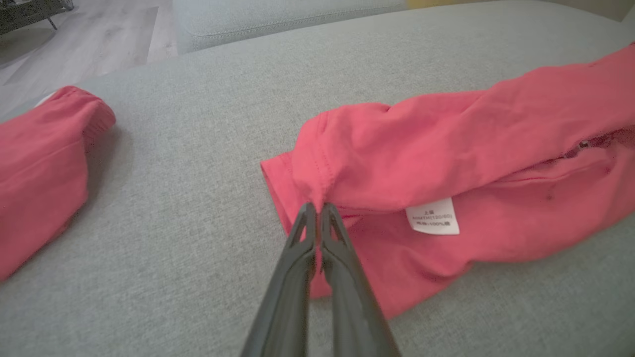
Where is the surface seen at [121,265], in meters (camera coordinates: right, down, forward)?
(-0.114, 0.044, 0.136)

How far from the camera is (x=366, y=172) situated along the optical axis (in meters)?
0.133

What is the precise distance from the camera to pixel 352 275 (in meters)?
0.071

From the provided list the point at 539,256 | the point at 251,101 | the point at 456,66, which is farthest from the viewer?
the point at 456,66

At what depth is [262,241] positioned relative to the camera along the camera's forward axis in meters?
0.143

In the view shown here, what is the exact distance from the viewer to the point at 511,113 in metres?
0.165

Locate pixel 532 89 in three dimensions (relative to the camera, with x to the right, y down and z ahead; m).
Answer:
(0.168, -0.078, 0.182)

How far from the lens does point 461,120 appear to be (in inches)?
6.03

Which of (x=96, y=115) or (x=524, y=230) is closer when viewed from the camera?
(x=524, y=230)

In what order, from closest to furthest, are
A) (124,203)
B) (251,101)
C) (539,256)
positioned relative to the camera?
1. (539,256)
2. (124,203)
3. (251,101)

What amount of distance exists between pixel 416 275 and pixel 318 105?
0.158m

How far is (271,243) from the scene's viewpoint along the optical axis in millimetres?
143

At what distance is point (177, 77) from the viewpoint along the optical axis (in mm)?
267

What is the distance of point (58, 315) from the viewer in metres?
0.121

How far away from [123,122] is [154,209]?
0.392 feet

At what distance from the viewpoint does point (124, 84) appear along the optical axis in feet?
0.894

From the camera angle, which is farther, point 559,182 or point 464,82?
point 464,82

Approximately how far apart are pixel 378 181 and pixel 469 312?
0.284ft

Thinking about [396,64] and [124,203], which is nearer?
[124,203]

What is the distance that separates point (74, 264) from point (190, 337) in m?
0.089

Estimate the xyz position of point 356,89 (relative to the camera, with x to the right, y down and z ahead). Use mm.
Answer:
(37, -95, 229)

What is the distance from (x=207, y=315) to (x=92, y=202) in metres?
0.120

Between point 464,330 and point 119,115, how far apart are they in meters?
0.320
